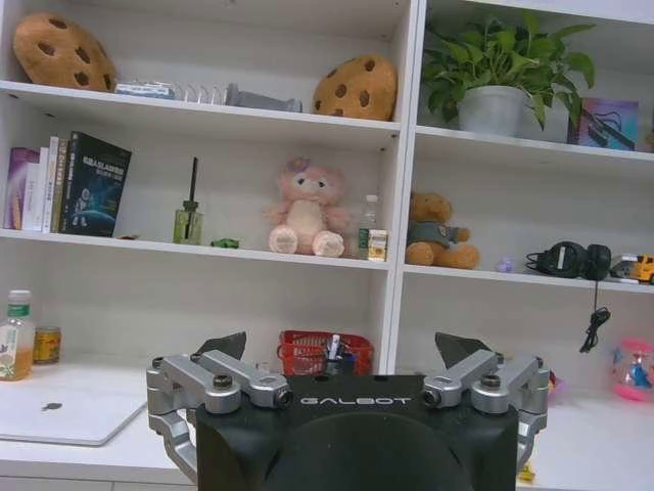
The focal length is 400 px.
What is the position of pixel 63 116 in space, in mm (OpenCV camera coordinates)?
(-715, -364, 1095)

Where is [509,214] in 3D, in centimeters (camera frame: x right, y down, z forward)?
(58.1, -10.5, 124.6)

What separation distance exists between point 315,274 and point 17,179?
2.635 ft

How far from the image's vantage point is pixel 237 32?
119.0 centimetres

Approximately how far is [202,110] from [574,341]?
1288 mm

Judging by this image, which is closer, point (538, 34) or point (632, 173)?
point (538, 34)

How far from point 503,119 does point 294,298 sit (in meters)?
0.748

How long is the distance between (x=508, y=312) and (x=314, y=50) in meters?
1.002

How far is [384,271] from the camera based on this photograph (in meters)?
1.019

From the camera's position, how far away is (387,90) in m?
1.033

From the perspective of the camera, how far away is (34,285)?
111.2cm

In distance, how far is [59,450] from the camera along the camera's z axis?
640 mm

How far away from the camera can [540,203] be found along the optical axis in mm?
1253

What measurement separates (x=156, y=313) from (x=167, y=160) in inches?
17.83

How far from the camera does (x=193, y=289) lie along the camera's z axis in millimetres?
1181

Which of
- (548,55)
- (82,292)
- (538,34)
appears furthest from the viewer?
(82,292)

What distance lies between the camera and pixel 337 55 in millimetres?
1209

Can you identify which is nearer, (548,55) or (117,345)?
(548,55)

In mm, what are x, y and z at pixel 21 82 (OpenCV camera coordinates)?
(-753, -414, 994)

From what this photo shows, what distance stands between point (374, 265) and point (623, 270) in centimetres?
71.6

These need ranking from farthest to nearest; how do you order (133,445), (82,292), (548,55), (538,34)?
(82,292) → (538,34) → (548,55) → (133,445)

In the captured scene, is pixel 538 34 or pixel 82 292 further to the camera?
pixel 82 292

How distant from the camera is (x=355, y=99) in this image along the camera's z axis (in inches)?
41.66
